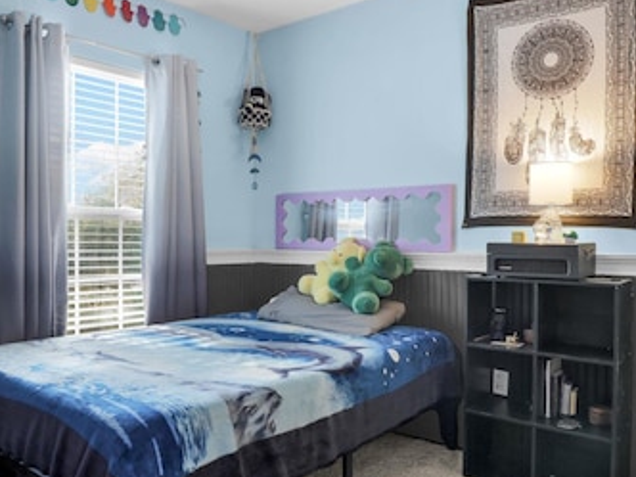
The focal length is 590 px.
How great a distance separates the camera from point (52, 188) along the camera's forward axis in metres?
2.92

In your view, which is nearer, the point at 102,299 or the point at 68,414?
the point at 68,414

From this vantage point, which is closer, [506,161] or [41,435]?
[41,435]

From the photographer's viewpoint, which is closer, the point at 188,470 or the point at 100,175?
the point at 188,470

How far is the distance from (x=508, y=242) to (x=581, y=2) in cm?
122

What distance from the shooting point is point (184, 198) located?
3.59 metres

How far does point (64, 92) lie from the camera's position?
298 centimetres

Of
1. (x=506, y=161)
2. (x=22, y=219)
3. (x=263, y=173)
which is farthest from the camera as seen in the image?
(x=263, y=173)

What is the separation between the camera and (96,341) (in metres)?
2.71

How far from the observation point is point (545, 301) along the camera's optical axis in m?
3.03

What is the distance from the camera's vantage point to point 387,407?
2.68 meters

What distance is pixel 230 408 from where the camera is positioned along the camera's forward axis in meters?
1.88

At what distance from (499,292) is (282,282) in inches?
60.3

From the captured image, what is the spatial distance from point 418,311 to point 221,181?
1.57 m

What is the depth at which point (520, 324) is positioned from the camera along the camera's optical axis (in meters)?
3.15

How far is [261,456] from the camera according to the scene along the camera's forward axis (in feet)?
6.50

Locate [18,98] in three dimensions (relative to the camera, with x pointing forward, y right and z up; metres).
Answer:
(2.76, -1.45, 0.67)

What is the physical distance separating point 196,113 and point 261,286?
4.22 feet

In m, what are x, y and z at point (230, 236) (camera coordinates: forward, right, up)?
(4.09, -0.61, 0.01)

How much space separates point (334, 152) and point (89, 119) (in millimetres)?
1542

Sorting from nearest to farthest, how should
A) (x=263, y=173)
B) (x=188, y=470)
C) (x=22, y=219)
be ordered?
1. (x=188, y=470)
2. (x=22, y=219)
3. (x=263, y=173)

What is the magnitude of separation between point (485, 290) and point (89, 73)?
2.45 metres

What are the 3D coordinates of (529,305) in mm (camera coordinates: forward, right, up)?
(3123, 1067, -343)
